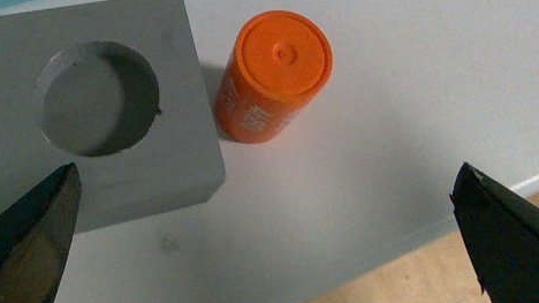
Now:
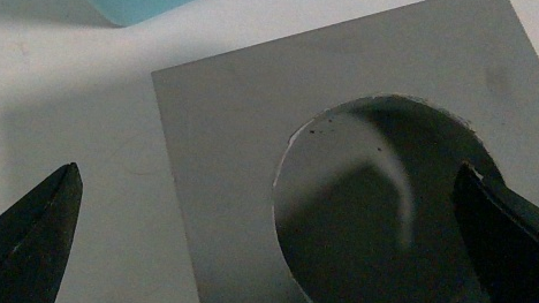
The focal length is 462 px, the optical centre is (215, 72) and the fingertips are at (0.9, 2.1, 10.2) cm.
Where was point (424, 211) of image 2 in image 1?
[125, 108]
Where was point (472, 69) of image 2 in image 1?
[156, 31]
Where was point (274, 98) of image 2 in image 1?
[47, 38]
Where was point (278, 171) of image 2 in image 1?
[41, 74]
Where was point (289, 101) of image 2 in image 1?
[53, 39]
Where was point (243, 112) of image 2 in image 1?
[27, 43]
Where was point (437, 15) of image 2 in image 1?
[144, 3]
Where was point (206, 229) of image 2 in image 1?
out of view
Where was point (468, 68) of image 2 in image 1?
[153, 30]
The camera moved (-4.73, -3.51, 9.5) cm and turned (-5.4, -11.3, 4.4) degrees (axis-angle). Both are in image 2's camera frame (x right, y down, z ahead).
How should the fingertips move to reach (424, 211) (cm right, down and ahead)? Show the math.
In image 1: (125, 108)
Lens distortion: small
Without the rotation = (125, 108) rotated by (5.4, 11.3, -4.4) degrees = (219, 67)
Shift in x = 219 - 424 = -205 px
Pixels from centre = 219 - 215 = 4 px
Depth = (focal length * move right - pixels from centre * move ahead) / shift = (462 * (-4.73) - 4 * 9.5) / (-205) = (-2185.26 - 38) / (-205) = -2223.26 / (-205) = 10.8 cm
Right of the camera = (x - centre x) * depth / focal length = (424 - 215) * 10.8 / 462 = 4.9 cm
Down from the camera = (y - centre y) * depth / focal length = (211 - 72) * 10.8 / 462 = 3.2 cm
Offset = (right, down, depth) - fingertips = (4.9, 3.2, 10.8) - (0.9, 2.1, 10.2) = (4.0, 1.1, 0.6) cm
Between the fingers? maybe
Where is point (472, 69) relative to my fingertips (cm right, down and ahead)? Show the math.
In image 1: (156, 31)
Lens distortion: small
Without the rotation = (156, 31) rotated by (5.4, 11.3, -4.4) degrees = (243, -12)
Shift in x = 243 - 472 = -229 px
Pixels from centre = 243 - 215 = 28 px
Depth = (focal length * move right - pixels from centre * move ahead) / shift = (462 * (-4.73) - 28 * 9.5) / (-229) = (-2185.26 - 266) / (-229) = -2451.26 / (-229) = 10.7 cm
Right of the camera = (x - centre x) * depth / focal length = (472 - 215) * 10.7 / 462 = 6.0 cm
Down from the camera = (y - centre y) * depth / focal length = (69 - 72) * 10.7 / 462 = -0.1 cm
Offset = (right, down, depth) - fingertips = (6.0, -0.1, 10.7) - (0.9, 2.1, 10.2) = (5.1, -2.2, 0.5) cm
Between the fingers? no
